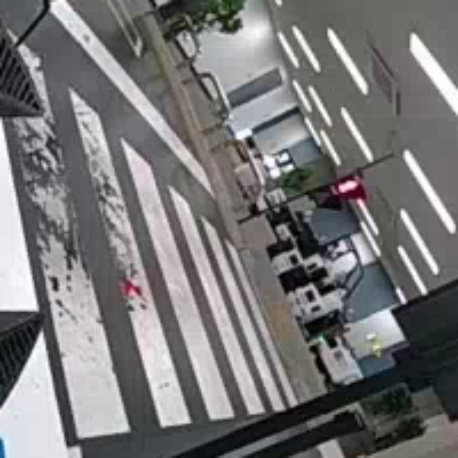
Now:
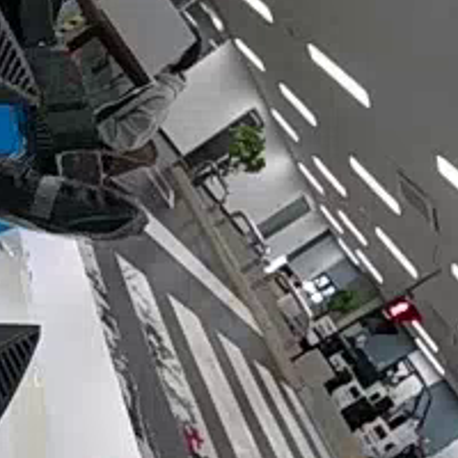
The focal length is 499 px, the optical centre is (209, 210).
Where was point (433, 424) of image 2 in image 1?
[360, 298]
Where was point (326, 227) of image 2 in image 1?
[295, 104]
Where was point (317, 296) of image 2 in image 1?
[275, 171]
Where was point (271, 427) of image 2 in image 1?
[208, 276]
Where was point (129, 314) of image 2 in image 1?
[76, 148]
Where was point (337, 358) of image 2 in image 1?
[283, 228]
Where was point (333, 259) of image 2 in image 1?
[296, 138]
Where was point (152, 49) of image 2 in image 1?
out of view
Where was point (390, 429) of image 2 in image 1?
[319, 295]
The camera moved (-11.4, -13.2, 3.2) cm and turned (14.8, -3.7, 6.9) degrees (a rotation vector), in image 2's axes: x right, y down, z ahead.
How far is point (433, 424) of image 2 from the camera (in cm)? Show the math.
Same point in image 1: (360, 298)
Lens distortion: small
Corrected for the turn = (360, 298) rotated by (-14.8, 3.7, -6.9) degrees = (429, 420)
Disparity in x = 429 - 433 = -4 px, too small to triangulate
Depth by eye ~ 782.7 cm
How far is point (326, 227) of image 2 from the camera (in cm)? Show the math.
Same point in image 1: (295, 104)
Lens distortion: small
Corrected for the turn = (295, 104) rotated by (-14.8, 3.7, -6.9) degrees = (321, 222)
Disparity in x = 321 - 326 = -5 px, too small to triangulate
Depth by eye ~ 713.8 cm
